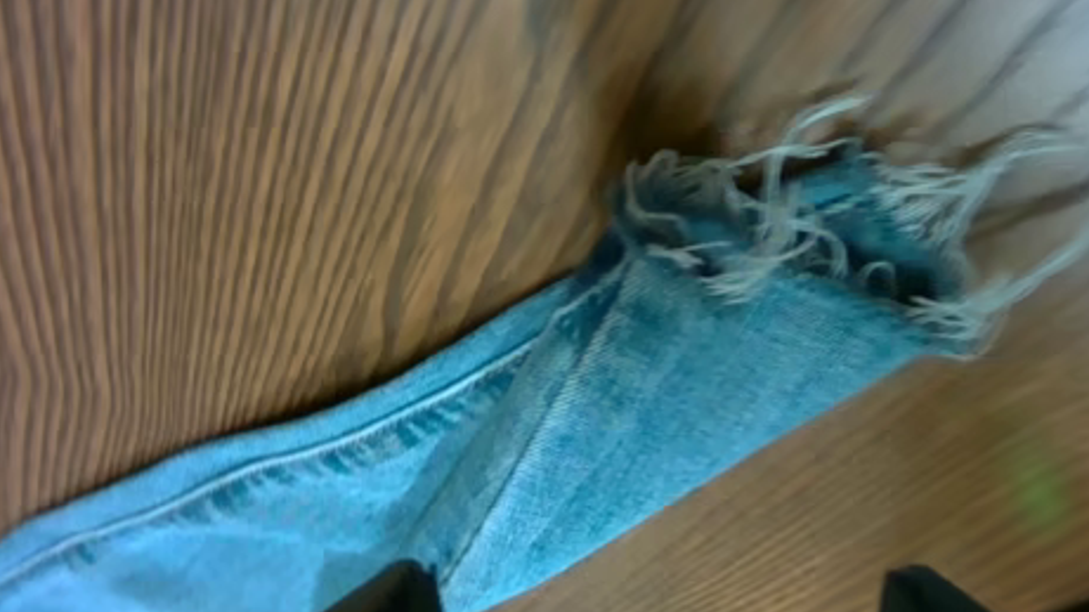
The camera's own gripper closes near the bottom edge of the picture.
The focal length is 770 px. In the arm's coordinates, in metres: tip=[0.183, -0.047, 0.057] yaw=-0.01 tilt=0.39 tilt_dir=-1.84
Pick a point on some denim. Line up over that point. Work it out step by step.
Denim: pixel (735, 315)
Spot straight below the gripper: (691, 302)
Gap right in the image ≈ 0.008 m
Gap up in the image ≈ -0.002 m
Image right, in the arm's axes = (cos(yaw), sin(yaw)) = (cos(-0.01), sin(-0.01)) = (1.000, -0.010)
Image up, in the arm's axes = (-sin(yaw), cos(yaw)) = (0.010, 1.000)
Move = gap right * image right + gap up * image up = 0.008 * (1.000, -0.010) + (-0.002) * (0.010, 1.000) = (0.008, -0.002) m
Target = tip + move = (0.183, -0.047) + (0.008, -0.002) = (0.191, -0.049) m
Distance to move = sqrt(0.008^2 + (-0.002)^2) = 0.008 m
Lined up to begin with (within 0.02 m)? 0.008 < 0.02, so yes
